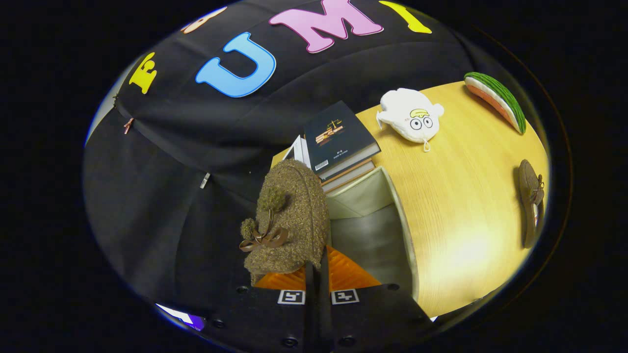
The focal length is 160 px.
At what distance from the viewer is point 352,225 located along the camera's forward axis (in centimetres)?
37.6

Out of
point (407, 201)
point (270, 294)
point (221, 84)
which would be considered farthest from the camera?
point (221, 84)

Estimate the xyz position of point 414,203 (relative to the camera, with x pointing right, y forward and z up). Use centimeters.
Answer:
(22.1, 31.8, -5.4)

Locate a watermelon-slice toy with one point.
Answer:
[495,98]

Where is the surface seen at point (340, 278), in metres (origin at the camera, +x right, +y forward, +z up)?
(0.015, 0.087, -0.072)

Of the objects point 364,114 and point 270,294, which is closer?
point 270,294

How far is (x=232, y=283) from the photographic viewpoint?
695 mm

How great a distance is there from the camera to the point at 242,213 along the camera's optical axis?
3.277ft

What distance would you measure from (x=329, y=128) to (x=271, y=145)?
0.495 metres

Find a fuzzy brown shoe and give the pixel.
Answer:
(289, 215)

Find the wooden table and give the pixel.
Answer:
(461,196)

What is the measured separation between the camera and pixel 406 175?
1.189ft

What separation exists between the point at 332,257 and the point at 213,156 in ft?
3.231

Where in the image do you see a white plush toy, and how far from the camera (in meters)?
[411,116], 0.317 meters

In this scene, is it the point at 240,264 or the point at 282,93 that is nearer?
the point at 282,93

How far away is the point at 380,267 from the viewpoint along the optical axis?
28.3cm

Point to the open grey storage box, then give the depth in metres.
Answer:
(378, 230), 0.329 metres

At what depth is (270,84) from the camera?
534mm

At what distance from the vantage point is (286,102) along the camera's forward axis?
627 millimetres

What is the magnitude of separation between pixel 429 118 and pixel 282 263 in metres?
0.439

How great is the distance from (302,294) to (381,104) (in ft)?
1.659

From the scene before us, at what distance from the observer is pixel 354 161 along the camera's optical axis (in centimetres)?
36.0
